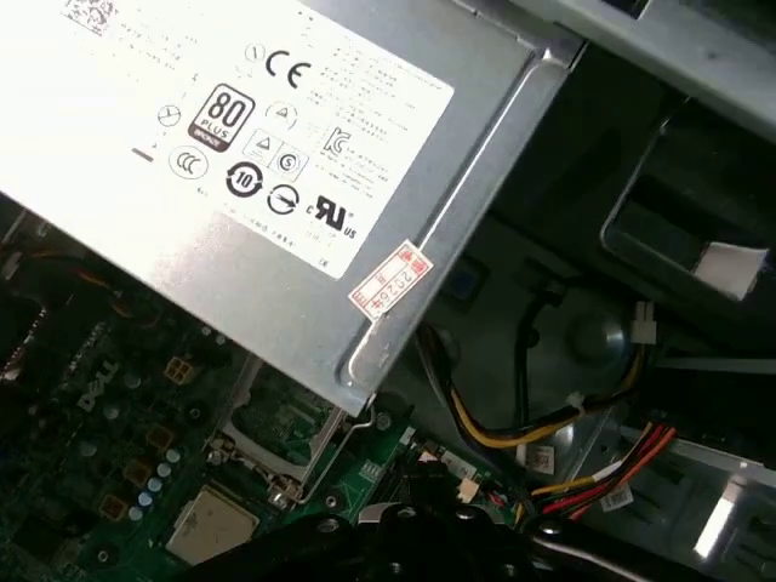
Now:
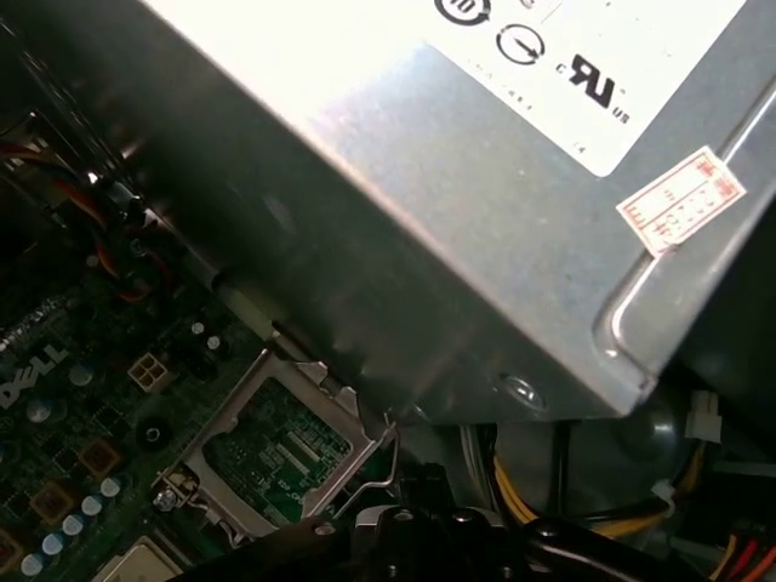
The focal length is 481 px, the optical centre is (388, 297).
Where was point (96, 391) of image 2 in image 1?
[147, 388]
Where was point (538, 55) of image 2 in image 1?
[295, 204]
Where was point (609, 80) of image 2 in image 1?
[342, 209]
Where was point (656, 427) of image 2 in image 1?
[608, 336]
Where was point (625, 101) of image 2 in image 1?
[353, 221]
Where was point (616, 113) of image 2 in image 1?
[347, 232]
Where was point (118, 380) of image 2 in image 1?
[160, 378]
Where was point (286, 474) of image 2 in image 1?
[298, 426]
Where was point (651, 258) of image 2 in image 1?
[370, 323]
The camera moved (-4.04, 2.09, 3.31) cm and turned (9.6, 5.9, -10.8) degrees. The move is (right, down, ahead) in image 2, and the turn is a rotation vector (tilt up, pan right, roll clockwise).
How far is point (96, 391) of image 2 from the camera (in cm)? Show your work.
In image 1: (147, 388)
Lens distortion: small
With the camera's turn undone = (147, 388) rotated by (-9.6, -5.9, 10.8) degrees = (47, 425)
Parallax in x = 47 - 96 = -49 px
Pixels from centre = 47 - 388 = -341 px
Depth = (focal length * move right - pixels from centre * move ahead) / parallax = (481 * (-4.04) - (-341) * 3.31) / (-49) = (-1943.24 - (-1128.71)) / (-49) = -814.53 / (-49) = 16.6 cm
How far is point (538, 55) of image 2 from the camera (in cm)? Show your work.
In image 1: (295, 204)
Lens distortion: small
With the camera's turn undone = (295, 204) rotated by (-9.6, -5.9, 10.8) degrees = (257, 264)
Parallax in x = 257 - 538 = -281 px
Pixels from centre = 257 - 388 = -131 px
Depth = (focal length * move right - pixels from centre * move ahead) / parallax = (481 * (-4.04) - (-131) * 3.31) / (-281) = (-1943.24 - (-433.61)) / (-281) = -1509.63 / (-281) = 5.4 cm
